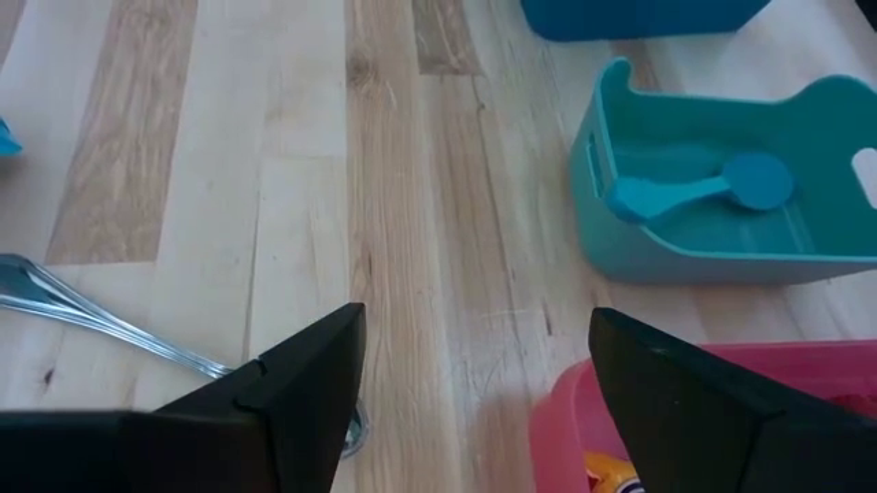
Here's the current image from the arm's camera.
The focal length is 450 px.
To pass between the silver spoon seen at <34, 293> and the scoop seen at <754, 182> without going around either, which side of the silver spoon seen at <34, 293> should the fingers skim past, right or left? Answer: right
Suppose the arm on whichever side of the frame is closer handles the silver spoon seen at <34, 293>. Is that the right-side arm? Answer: no
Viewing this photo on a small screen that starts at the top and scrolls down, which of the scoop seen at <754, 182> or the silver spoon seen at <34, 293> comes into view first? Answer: the scoop
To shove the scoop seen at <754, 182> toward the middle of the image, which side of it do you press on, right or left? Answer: right
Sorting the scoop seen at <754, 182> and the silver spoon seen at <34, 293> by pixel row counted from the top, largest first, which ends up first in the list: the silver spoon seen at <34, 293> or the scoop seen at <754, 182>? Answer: the silver spoon
